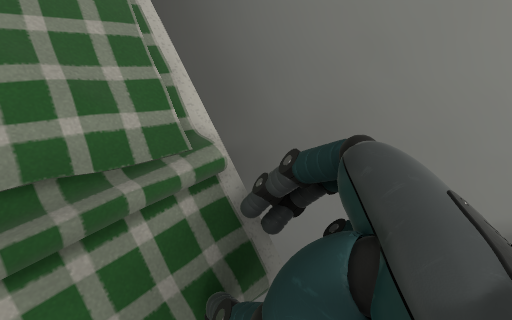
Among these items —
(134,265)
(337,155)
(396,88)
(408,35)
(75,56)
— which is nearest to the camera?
(337,155)

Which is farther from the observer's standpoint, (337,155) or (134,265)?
(134,265)

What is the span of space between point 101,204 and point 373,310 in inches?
5.33

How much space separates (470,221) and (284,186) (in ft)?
0.34

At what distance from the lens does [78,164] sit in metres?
0.18

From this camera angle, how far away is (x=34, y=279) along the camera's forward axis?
15.5 cm

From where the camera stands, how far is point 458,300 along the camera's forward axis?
70mm

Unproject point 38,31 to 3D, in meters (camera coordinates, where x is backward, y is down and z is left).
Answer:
(-0.197, -0.073, 0.124)

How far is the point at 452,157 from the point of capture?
357 millimetres

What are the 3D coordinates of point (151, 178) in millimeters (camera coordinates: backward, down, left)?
(-191, 10, 58)

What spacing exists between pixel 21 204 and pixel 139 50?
0.12 meters

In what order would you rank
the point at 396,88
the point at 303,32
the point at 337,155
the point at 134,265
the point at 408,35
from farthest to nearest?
the point at 303,32
the point at 396,88
the point at 408,35
the point at 134,265
the point at 337,155

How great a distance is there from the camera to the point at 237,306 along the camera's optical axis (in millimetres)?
143

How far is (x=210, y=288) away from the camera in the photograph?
7.81 inches

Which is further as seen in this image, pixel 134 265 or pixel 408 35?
pixel 408 35

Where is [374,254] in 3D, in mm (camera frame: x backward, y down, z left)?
(-92, 25, -32)

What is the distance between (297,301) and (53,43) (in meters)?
0.20

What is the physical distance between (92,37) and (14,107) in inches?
2.67

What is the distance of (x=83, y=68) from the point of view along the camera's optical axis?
0.670 feet

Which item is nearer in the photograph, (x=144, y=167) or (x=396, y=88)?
(x=144, y=167)

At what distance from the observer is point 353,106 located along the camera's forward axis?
0.42 m

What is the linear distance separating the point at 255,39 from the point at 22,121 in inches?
14.54

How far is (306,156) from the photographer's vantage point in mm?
165
